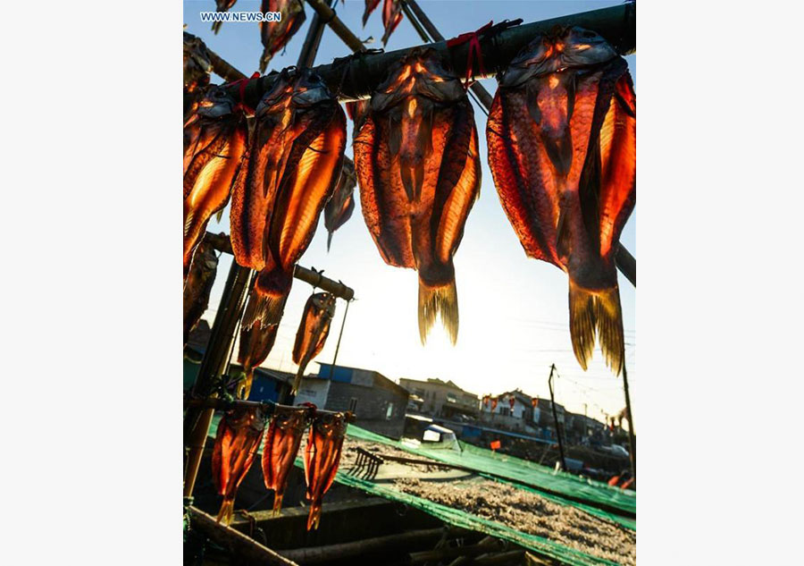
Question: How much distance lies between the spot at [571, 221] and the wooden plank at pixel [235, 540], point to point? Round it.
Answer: 9 ft

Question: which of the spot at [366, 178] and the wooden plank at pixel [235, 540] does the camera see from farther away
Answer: the wooden plank at pixel [235, 540]

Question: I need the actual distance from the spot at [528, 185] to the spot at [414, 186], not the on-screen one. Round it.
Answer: 1 ft

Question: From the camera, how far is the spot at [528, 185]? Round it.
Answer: 4 ft

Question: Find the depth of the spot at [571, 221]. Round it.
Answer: 4 ft

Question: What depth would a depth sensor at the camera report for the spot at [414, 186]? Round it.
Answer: 4 ft

